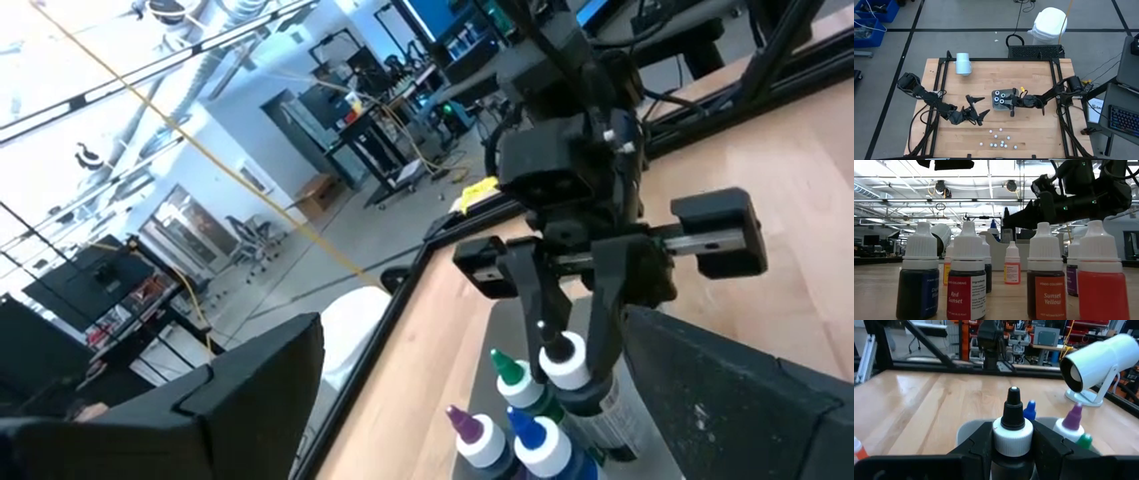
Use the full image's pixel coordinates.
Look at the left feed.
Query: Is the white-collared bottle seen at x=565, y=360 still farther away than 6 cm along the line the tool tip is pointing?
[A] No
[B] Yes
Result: [B]
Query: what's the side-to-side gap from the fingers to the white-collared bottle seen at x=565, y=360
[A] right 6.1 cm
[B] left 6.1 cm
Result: [A]
